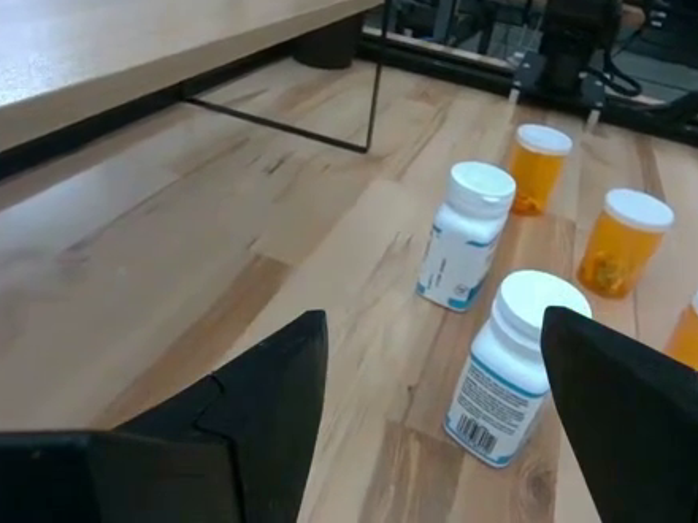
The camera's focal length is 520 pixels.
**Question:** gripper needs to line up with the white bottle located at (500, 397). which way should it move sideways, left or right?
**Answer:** right

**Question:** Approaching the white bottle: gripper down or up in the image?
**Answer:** down

